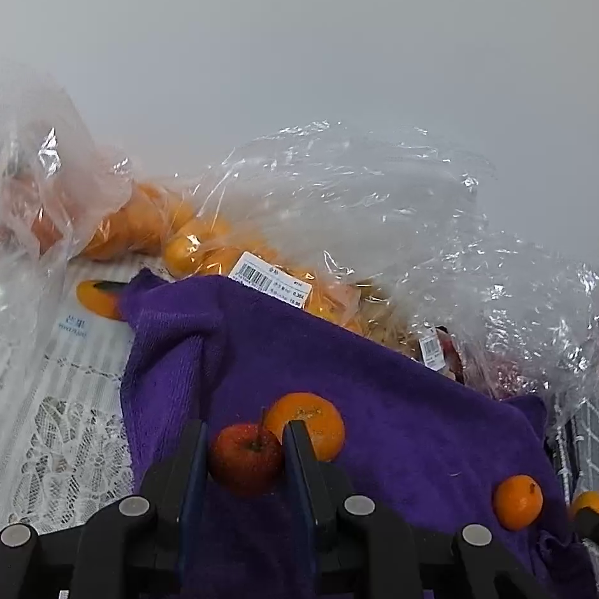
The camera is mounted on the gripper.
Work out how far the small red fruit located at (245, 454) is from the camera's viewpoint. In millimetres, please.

About 109 millimetres.

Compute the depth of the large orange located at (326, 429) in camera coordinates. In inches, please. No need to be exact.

About 7 inches.

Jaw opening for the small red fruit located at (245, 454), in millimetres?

About 22 millimetres.

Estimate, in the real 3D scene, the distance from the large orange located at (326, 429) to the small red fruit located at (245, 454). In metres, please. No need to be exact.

About 0.08 metres.

